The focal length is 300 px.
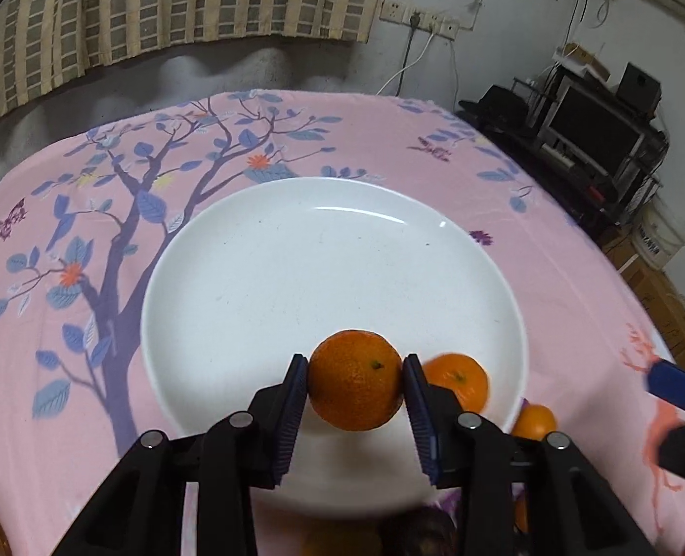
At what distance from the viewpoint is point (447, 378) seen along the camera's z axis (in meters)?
0.15

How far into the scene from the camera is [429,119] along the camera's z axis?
1.678 feet

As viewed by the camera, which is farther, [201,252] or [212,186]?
[212,186]

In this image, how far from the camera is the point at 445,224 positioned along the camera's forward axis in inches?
10.23

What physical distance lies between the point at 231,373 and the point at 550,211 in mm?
445

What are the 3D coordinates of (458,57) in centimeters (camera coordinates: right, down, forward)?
(45.7, -90.3, 92.8)

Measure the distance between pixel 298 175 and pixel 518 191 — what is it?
30.6cm

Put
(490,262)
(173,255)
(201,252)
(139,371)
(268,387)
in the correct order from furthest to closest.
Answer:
(490,262), (201,252), (173,255), (139,371), (268,387)

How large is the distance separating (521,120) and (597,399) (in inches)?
44.76

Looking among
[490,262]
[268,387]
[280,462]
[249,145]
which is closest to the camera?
[280,462]

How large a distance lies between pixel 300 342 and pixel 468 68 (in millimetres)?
1331

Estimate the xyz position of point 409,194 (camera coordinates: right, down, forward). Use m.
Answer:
(0.076, -0.096, 0.331)

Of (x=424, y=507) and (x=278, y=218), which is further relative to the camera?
(x=278, y=218)

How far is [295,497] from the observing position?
109 mm

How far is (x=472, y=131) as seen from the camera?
1.643ft

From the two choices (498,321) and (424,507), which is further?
(498,321)

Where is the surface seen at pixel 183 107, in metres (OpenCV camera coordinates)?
(-0.265, -0.283, 0.395)

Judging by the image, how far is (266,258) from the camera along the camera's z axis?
0.753 ft

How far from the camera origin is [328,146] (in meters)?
0.37

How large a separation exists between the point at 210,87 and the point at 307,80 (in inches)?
12.45

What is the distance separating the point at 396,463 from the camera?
0.477 feet

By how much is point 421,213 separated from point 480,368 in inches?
6.25

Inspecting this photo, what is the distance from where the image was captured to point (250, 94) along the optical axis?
1.404 feet
